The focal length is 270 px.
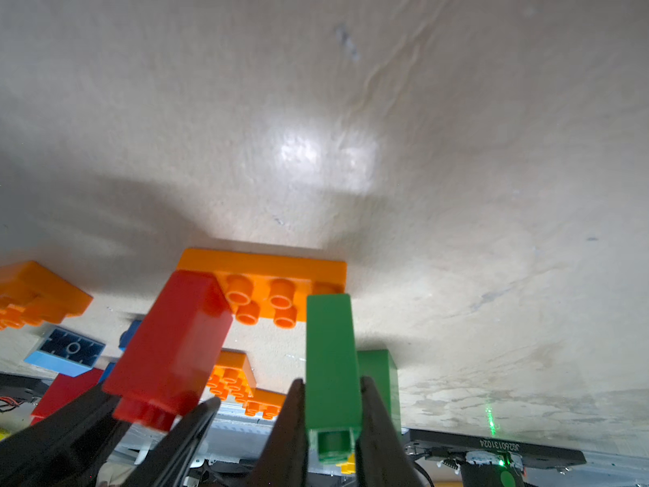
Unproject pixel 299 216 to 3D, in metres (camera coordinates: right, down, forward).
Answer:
(-0.008, -0.008, 0.092)

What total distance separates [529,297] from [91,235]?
17.9 centimetres

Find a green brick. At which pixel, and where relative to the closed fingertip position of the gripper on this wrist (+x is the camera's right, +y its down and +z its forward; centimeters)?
[330, 358], offset (-0.1, -1.9, -1.6)

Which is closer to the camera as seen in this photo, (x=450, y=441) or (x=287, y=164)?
(x=287, y=164)

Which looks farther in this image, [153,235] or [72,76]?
[153,235]

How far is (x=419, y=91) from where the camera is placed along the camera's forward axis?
61 millimetres

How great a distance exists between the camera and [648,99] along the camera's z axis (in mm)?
57

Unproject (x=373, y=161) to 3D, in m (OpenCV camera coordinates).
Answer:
(0.013, -0.021, 0.075)

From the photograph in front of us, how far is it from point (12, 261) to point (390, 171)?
17.7 cm

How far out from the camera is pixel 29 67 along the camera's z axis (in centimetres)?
6.6

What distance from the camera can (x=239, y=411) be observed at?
316 millimetres

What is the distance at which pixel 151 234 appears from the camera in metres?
0.107

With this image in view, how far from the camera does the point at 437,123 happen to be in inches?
2.57

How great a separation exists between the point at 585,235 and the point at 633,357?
11.2 cm

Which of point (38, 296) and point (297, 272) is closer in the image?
point (297, 272)

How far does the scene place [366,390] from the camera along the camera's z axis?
0.281ft

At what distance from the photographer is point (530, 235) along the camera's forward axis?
0.087 meters

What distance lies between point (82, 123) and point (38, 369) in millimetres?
318
